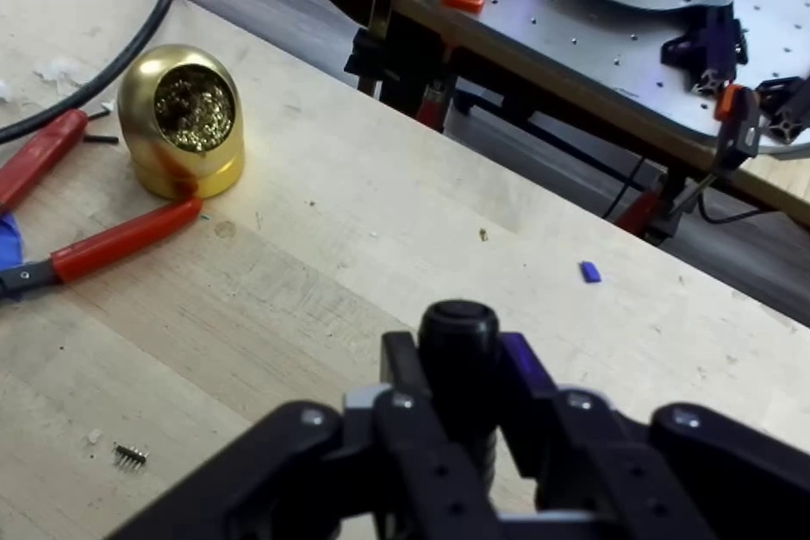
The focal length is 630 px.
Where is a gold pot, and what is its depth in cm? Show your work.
Location: (178, 104)
Edge pixels: (176, 45), (184, 197)
Apparent span = sqrt((184 - 176)**2 + (197 - 45)**2) = 152 px
True span ~ 8.0 cm
Depth = focal length * true span / apparent span = 630 * 8.0 / 152 = 33.2 cm
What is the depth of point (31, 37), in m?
0.421
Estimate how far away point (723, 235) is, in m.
1.589
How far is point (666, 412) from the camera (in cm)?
12.5
